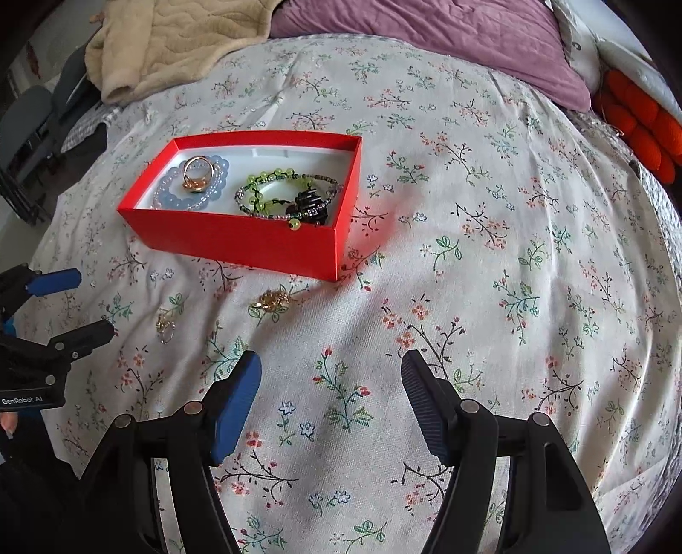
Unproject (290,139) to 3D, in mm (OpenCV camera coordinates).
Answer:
(-34, -115, 178)

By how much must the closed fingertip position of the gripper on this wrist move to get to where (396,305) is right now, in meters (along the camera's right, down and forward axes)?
(0.039, -0.025, 0.035)

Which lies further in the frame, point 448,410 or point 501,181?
point 501,181

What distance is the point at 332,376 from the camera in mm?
153

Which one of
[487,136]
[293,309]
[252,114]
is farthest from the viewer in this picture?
[252,114]

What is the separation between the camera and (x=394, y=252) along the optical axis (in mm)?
176

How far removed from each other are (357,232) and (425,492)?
0.19 m

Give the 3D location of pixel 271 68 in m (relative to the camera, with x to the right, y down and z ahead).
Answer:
(-0.098, -0.346, 0.296)

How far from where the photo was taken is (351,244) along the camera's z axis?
0.19 metres

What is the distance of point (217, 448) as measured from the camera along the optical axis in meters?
0.06

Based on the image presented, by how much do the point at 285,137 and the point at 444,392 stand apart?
19.7cm

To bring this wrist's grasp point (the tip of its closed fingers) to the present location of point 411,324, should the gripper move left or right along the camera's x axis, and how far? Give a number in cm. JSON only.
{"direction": "right", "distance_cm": 4.8}

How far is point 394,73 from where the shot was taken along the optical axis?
0.898ft

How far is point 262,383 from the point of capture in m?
0.15

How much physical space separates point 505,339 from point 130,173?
0.46 m

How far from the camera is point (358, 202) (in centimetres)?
21.1

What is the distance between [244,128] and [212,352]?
0.26 m

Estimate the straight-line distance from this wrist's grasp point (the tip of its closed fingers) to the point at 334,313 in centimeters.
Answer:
4.1

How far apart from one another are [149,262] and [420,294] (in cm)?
22.5

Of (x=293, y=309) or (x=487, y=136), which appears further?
(x=487, y=136)

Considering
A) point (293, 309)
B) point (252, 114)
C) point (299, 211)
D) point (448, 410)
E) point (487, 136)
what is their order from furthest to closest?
1. point (252, 114)
2. point (487, 136)
3. point (293, 309)
4. point (299, 211)
5. point (448, 410)

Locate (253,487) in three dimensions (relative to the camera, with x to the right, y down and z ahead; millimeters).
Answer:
(-48, 120, 119)

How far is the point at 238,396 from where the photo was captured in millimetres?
85

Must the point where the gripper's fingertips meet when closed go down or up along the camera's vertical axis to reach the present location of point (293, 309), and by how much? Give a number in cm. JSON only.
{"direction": "up", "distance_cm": 2.2}

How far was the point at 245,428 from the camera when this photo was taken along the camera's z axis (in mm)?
138

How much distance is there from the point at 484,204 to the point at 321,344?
0.614 ft

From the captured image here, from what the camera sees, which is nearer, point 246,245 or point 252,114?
point 246,245
